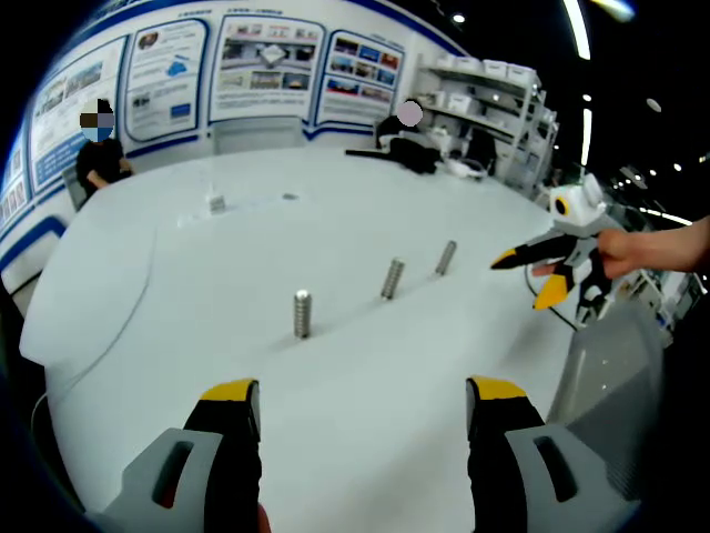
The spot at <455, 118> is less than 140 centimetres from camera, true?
No.
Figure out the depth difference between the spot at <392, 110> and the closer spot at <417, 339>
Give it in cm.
202.4 centimetres.
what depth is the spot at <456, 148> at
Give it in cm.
225.4 centimetres.
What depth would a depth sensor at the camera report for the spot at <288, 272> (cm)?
29.9 centimetres.
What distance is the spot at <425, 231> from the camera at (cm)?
46.7 centimetres.
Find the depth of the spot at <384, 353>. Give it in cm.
23.1 centimetres.
